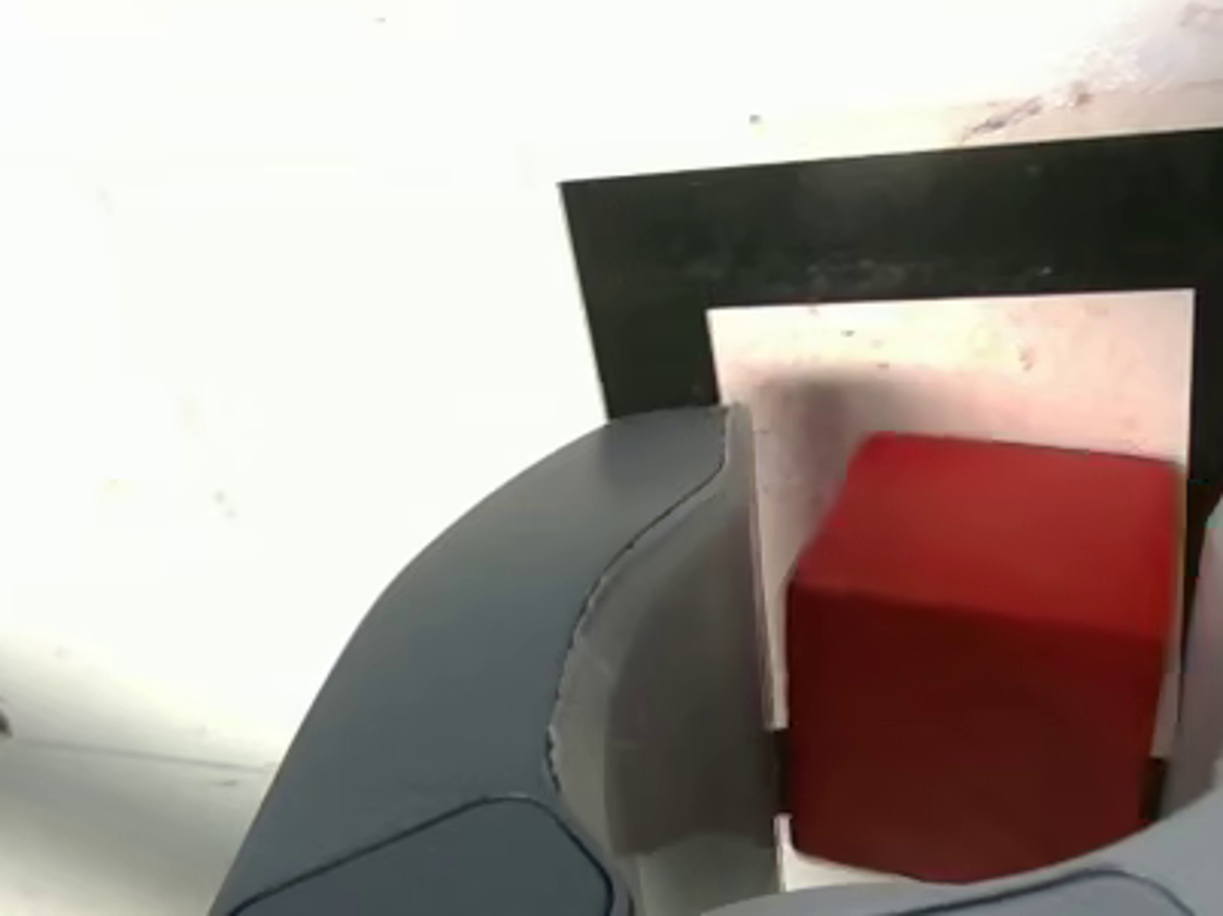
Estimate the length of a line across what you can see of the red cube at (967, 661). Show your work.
Physical size ≈ 3.9 cm
Endpoints: (788, 643), (1160, 681)
Size in the image = √((1160 - 788)² + (681 - 643)²) = 374 px
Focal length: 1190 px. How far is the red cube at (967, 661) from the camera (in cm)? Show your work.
Depth = focal length × physical size / size in the image = 1190 × 3.9 / 374 = 12.4 cm
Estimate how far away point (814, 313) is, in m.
0.15
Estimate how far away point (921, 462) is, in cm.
15.1
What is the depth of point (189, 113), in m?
0.17
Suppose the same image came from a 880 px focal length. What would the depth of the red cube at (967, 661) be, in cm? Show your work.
Depth = focal length × physical size / size in the image = 880 × 3.9 / 374 = 9.2 cm
